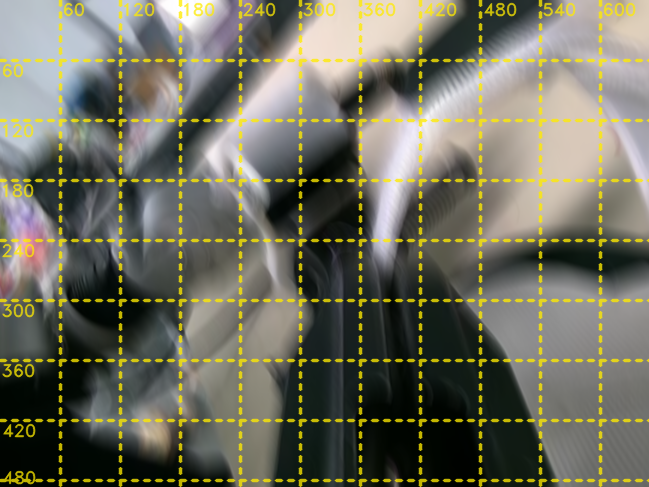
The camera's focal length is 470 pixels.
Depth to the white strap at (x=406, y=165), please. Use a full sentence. Looking through the camera, the white strap at (x=406, y=165) is about 9.0cm away.
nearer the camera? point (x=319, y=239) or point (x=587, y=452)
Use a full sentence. Between point (x=319, y=239) and point (x=587, y=452), the one that comes first in depth is point (x=587, y=452).
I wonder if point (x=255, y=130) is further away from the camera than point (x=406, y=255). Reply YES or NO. YES
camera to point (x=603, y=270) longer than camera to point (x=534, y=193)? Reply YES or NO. NO
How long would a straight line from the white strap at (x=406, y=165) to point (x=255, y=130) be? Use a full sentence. The real-world distance between the white strap at (x=406, y=165) and point (x=255, y=130) is approximately 7.5cm.
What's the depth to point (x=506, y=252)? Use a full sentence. By my estimate, point (x=506, y=252) is 20.7cm from the camera.
